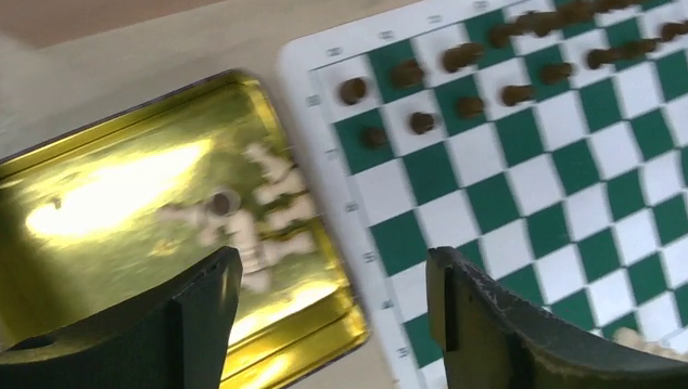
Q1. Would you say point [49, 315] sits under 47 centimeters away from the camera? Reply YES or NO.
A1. YES.

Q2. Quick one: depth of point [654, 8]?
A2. 35 centimeters.

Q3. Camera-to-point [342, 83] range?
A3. 30 centimeters.

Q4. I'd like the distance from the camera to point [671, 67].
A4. 35 centimeters.

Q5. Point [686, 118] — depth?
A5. 36 centimeters.

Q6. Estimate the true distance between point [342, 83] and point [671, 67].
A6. 27 centimeters.

